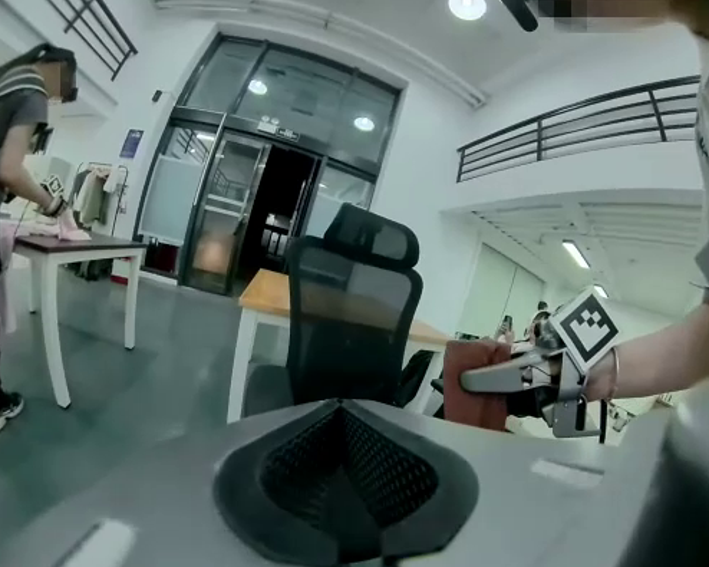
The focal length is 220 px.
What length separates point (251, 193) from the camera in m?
2.73

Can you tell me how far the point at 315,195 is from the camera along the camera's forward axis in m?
3.01

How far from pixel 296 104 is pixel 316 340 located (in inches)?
144.66

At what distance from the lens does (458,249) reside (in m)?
3.58

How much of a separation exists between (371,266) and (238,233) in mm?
2712

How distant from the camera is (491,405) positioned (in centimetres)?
23.5

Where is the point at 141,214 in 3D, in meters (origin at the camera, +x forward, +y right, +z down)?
(2.173, -2.923, -1.014)

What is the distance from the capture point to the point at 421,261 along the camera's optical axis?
3.39m

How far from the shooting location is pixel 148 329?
4.257 feet

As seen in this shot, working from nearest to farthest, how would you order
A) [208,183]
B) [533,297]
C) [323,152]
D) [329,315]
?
[329,315], [208,183], [323,152], [533,297]

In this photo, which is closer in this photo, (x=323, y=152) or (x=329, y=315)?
(x=329, y=315)

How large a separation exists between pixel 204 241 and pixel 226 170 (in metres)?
1.05

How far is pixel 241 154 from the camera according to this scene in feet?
8.51

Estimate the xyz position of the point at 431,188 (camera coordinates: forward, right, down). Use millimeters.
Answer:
(3271, 1229, -1512)

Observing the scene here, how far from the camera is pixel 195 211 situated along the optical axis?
8.129 feet

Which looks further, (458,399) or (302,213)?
(302,213)

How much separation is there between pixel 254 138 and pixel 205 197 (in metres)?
1.08

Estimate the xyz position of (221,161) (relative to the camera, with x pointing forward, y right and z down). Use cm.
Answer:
(251.3, -180.9, -173.3)

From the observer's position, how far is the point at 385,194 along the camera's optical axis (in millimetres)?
3091

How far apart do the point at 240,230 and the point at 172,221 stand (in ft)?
3.24

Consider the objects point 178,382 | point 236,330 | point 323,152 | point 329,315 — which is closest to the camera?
point 329,315

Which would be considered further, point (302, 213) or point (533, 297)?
point (533, 297)

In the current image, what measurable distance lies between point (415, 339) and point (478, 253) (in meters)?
3.63
